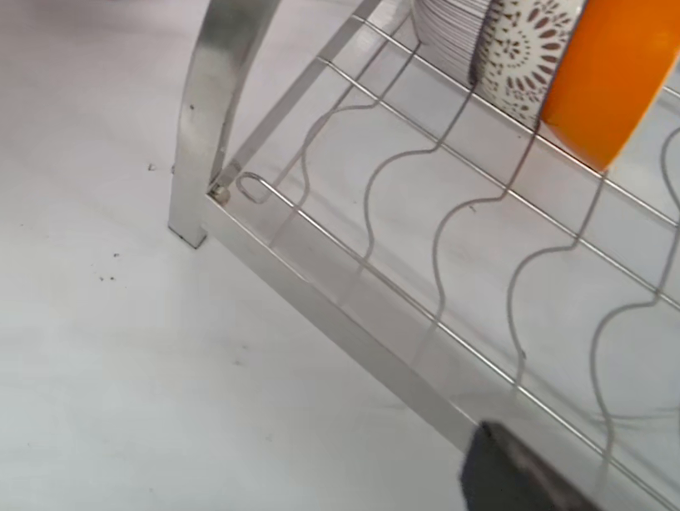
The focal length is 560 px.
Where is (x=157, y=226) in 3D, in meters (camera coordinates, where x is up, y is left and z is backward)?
(0.013, 0.098, -0.292)

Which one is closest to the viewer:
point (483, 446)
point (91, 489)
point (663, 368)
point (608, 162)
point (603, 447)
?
point (483, 446)

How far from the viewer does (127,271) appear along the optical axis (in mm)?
279

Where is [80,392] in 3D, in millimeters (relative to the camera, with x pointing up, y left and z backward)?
(-61, 121, -255)

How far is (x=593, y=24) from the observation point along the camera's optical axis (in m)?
0.274

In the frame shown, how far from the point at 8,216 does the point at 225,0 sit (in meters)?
0.182

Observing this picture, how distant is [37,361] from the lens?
0.828 feet

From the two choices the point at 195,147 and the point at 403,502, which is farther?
the point at 403,502

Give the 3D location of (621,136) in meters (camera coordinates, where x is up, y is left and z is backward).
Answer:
(0.054, -0.121, -0.289)

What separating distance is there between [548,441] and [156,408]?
0.186m

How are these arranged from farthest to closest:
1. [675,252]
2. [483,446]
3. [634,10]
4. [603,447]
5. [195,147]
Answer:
[675,252] → [603,447] → [634,10] → [195,147] → [483,446]

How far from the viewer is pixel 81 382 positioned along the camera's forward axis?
0.840ft

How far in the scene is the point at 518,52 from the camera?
11.20 inches

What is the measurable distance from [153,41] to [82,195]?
0.371ft

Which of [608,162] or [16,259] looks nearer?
[16,259]

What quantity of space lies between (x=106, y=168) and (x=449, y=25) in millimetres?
196

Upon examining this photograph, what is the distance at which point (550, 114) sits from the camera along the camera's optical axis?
1.006 ft

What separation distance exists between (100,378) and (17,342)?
1.72 inches

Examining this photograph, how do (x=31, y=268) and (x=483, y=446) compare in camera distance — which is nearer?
(x=483, y=446)

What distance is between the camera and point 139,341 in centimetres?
27.1

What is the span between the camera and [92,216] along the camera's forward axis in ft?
0.926

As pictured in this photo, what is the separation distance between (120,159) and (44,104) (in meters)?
0.059

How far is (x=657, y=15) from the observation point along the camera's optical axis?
26.4cm
